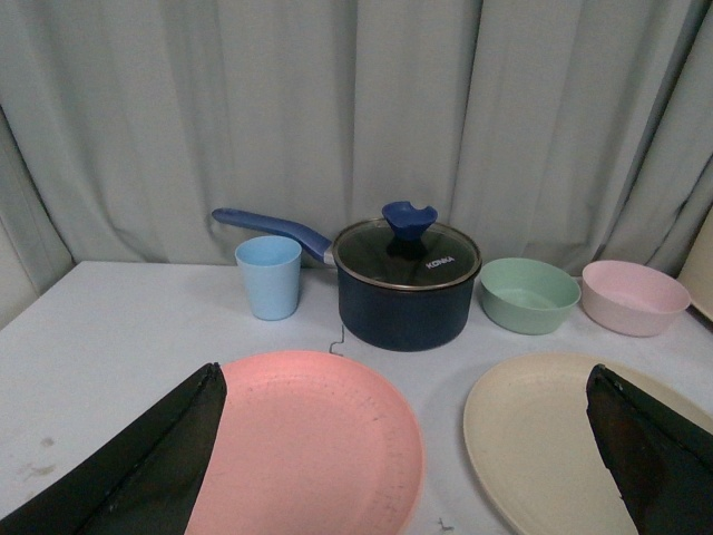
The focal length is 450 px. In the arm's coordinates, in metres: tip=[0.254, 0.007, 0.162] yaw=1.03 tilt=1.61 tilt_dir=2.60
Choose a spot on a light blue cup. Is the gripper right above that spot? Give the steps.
Light blue cup: at (271, 278)
Where the gripper would land: below the picture
Offset right in the picture ≈ -0.096 m
Offset up in the picture ≈ 0.361 m
Picture right, in the arm's axes = (cos(yaw), sin(yaw)) = (cos(1.03), sin(1.03)) = (0.515, 0.857)
Picture up, in the arm's axes = (-sin(yaw), cos(yaw)) = (-0.857, 0.515)
Move = offset right · picture right + offset up · picture up = -0.096 · (0.515, 0.857) + 0.361 · (-0.857, 0.515) = (-0.359, 0.104) m
New position = tip + move = (0.254, 0.007) + (-0.359, 0.104) = (-0.105, 0.111) m
Distance to move = √((-0.359)² + 0.104²) = 0.374 m
Lined up (within 0.02 m)? 0.374 ≥ 0.02, so no
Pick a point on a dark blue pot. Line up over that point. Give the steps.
Dark blue pot: at (403, 300)
Where the gripper would land: below the picture
Offset right in the picture ≈ 0.048 m
Offset up in the picture ≈ 0.311 m
Picture right, in the arm's axes = (cos(yaw), sin(yaw)) = (cos(1.03), sin(1.03)) = (0.515, 0.857)
Picture up, in the arm's axes = (-sin(yaw), cos(yaw)) = (-0.857, 0.515)
Move = offset right · picture right + offset up · picture up = 0.048 · (0.515, 0.857) + 0.311 · (-0.857, 0.515) = (-0.242, 0.201) m
New position = tip + move = (0.254, 0.007) + (-0.242, 0.201) = (0.012, 0.208) m
Distance to move = √((-0.242)² + 0.201²) = 0.315 m
Already lined up (within 0.02 m)? 0.315 ≥ 0.02, so no
